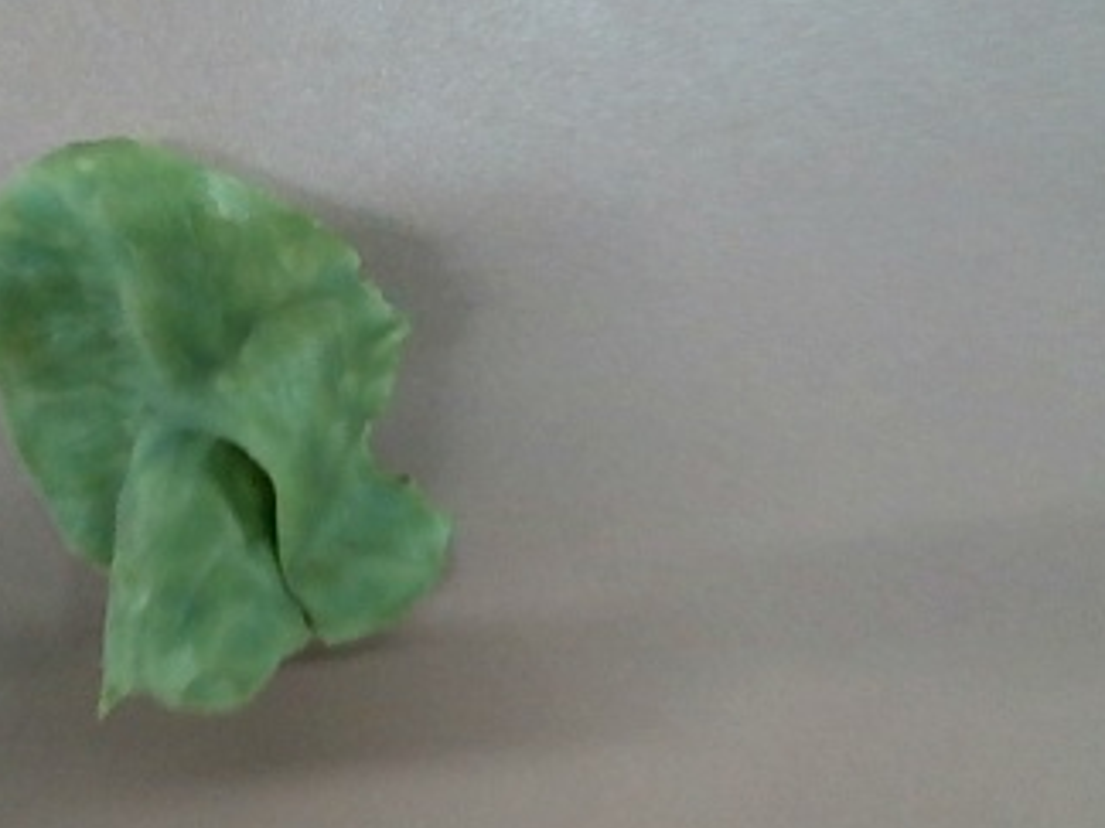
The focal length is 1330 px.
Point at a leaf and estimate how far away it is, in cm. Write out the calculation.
Location: (189, 342)
Endpoints: (122, 142), (303, 646)
Apparent size = √((303 - 122)² + (646 - 142)²) = 536 px
Real size ≈ 10.2 cm
Depth = focal length · real size / apparent size = 1330 · 10.2 / 536 = 25.3 cm
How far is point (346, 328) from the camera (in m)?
0.25
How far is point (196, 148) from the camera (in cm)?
25.5
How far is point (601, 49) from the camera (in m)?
0.25
